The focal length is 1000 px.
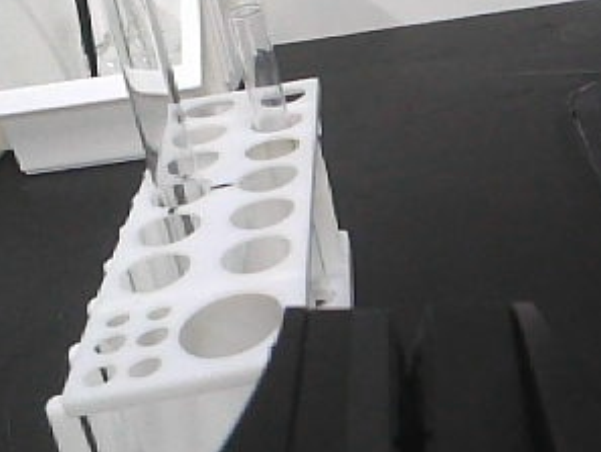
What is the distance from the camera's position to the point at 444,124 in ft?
2.102

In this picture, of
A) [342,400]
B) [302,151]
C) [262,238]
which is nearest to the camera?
[342,400]

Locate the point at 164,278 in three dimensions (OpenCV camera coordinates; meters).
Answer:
(-0.045, 0.017, 0.348)

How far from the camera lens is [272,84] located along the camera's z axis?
41.9 cm

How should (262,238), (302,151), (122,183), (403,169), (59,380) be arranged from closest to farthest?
(262,238) < (302,151) < (59,380) < (403,169) < (122,183)

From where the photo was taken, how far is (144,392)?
28.9cm

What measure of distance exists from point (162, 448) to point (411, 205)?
260 mm

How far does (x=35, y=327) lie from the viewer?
0.521 m

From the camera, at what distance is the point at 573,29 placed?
744 millimetres

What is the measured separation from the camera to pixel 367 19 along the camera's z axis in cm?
83.9

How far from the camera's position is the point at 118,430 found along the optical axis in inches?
13.21

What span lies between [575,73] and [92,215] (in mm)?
330

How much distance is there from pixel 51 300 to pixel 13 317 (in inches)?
0.76

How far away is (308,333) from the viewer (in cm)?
11.0

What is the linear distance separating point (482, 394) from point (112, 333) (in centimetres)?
22.9

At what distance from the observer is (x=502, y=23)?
79.1 cm

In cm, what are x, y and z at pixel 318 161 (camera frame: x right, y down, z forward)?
(0.8, -2.7, 41.6)

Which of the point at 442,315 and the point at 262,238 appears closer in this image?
the point at 442,315

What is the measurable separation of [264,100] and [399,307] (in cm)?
11.8

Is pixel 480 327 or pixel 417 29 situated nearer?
pixel 480 327

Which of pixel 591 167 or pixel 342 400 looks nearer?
pixel 342 400

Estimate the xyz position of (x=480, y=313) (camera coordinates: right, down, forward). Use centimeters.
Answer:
(2.0, 1.0, 11.3)

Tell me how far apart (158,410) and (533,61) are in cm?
47.1
